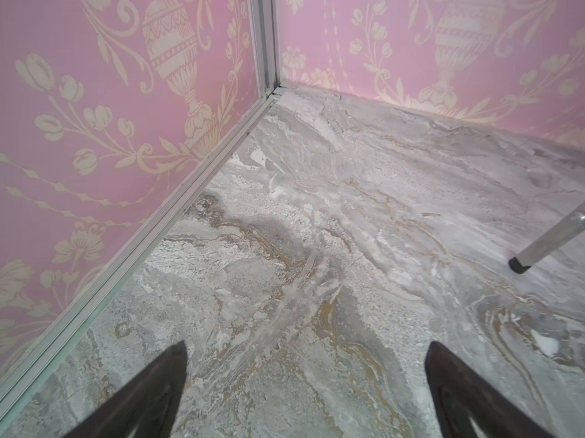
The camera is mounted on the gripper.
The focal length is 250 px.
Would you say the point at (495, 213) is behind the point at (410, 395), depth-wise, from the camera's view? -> Yep.
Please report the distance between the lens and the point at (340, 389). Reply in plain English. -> From the lens, the point at (340, 389) is about 7.6 inches away.
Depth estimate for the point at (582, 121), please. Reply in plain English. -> The point at (582, 121) lies at roughly 14.0 inches from the camera.
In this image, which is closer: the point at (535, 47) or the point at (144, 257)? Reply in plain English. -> Between the point at (535, 47) and the point at (144, 257), the one more in the foreground is the point at (144, 257).
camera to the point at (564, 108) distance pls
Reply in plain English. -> The camera sees the point at (564, 108) at a depth of 14.0 inches.
